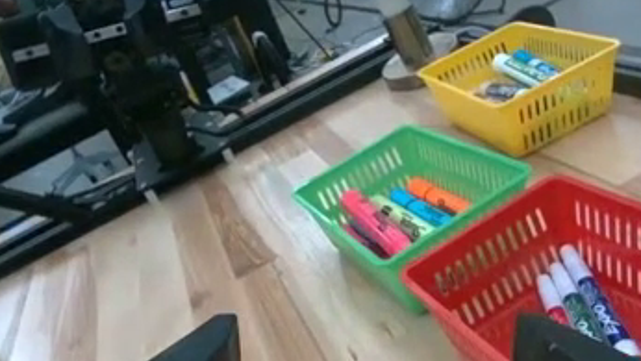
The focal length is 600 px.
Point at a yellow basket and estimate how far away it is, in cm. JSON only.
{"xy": [536, 117], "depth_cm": 46.0}
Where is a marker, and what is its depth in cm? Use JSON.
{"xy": [610, 326], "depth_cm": 29.1}
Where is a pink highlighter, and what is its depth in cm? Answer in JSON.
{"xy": [380, 230], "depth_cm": 41.6}
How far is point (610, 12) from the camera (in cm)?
292.1
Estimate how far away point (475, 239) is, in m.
0.332
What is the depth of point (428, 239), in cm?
34.0
